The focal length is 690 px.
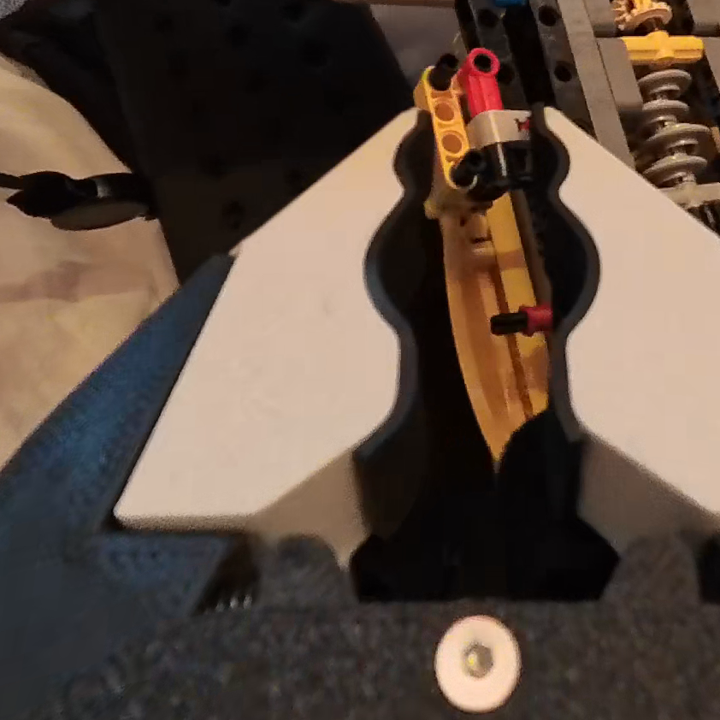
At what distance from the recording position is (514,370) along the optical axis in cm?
16.2

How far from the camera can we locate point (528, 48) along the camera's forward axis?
0.509 ft

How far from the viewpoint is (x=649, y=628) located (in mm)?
55

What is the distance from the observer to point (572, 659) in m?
0.055

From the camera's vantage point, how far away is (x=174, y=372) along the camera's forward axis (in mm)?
85
